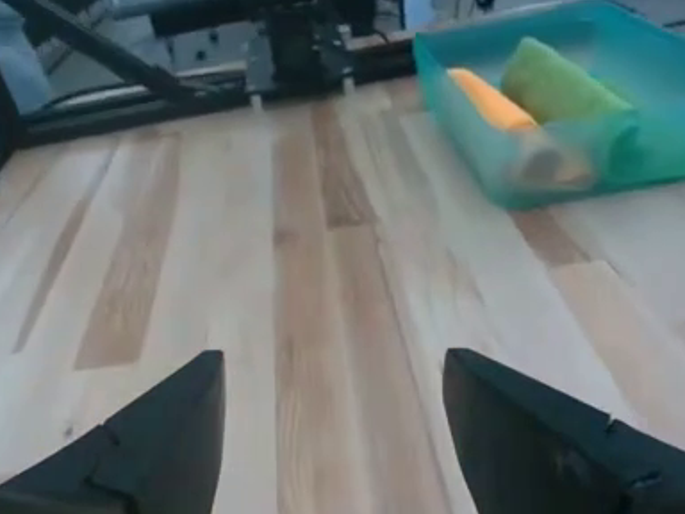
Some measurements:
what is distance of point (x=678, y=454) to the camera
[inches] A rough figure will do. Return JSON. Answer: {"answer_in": 3}
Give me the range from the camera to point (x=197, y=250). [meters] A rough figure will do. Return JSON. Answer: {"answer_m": 0.45}
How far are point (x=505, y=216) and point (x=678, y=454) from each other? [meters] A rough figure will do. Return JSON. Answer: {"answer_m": 0.39}
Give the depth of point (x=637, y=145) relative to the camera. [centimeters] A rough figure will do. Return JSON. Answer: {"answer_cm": 43}
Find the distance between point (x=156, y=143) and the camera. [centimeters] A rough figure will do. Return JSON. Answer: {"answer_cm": 64}
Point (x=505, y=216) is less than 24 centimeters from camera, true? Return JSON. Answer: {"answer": false}
